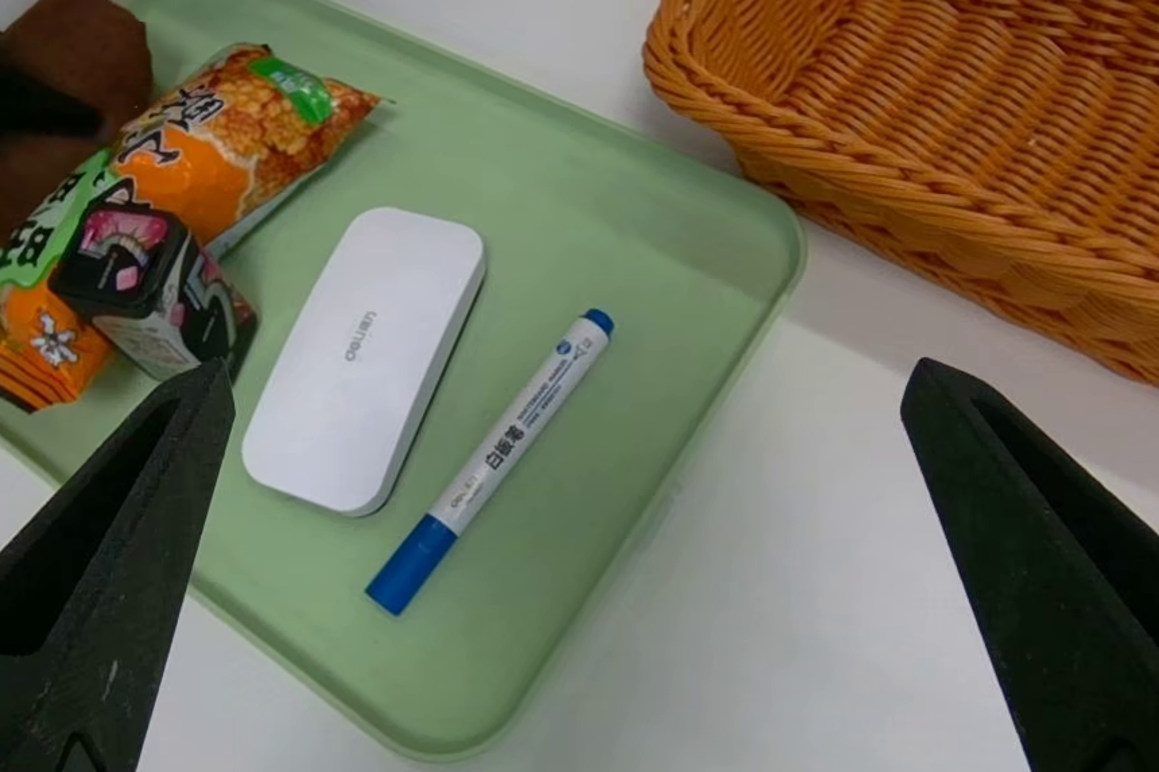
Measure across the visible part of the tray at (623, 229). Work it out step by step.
Actual span ≈ 27.8 cm
Edge pixels: (245, 632), (493, 74)
Span in the image = √((493 − 245)² + (632 − 74)²) = 611 px
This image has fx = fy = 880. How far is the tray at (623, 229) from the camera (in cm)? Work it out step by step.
Distance = focal length × actual span ÷ span in the image = 880 × 27.8 ÷ 611 = 40.0 cm
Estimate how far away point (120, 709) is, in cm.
8.3
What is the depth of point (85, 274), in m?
0.314
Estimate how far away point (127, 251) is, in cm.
31.5
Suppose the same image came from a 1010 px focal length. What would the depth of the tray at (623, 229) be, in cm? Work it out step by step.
Distance = focal length × actual span ÷ span in the image = 1010 × 27.8 ÷ 611 = 46.0 cm
